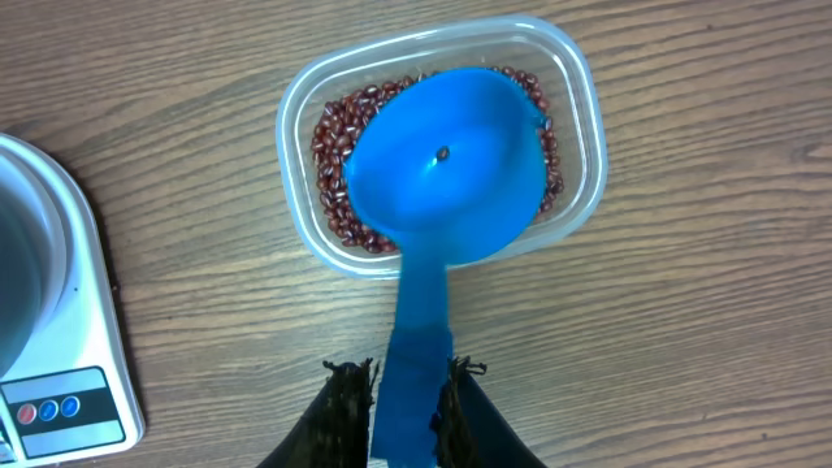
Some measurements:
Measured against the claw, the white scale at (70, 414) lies left.
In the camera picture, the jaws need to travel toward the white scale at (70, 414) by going down.
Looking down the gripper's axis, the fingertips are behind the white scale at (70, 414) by 12 cm.
